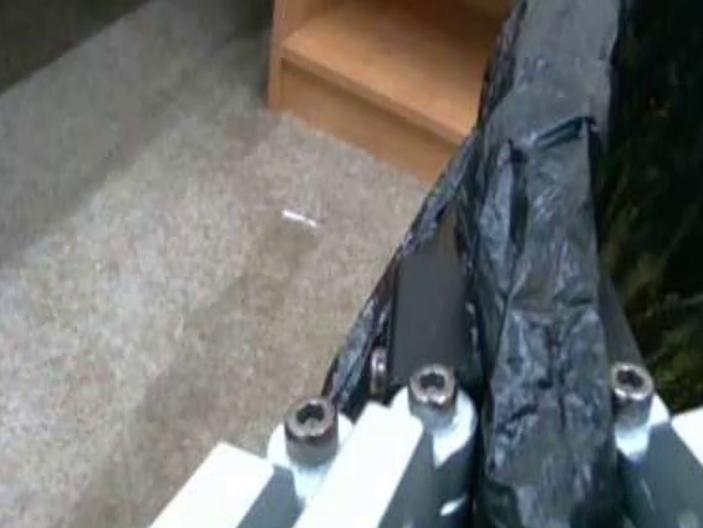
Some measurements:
**Question:** Which would the camera see as farther away: the spot at pixel x=95, y=496 or the spot at pixel x=90, y=310?
**Answer:** spot at pixel x=90, y=310

**Question:** Which would the camera see as farther away: the spot at pixel x=284, y=106 or the spot at pixel x=701, y=313?
**Answer:** spot at pixel x=284, y=106

**Question:** Which would the camera see as farther away: the spot at pixel x=245, y=133 or the spot at pixel x=223, y=512?
**Answer:** spot at pixel x=245, y=133

**Question:** I'd like to know the distance between the spot at pixel x=95, y=496 and the spot at pixel x=90, y=310. (in centimeters) Roughly is fine.
**Answer:** 14

**Question:** Estimate the distance from the camera to the spot at pixel x=536, y=524. (in centimeters) Roughly is fine.
**Answer:** 8

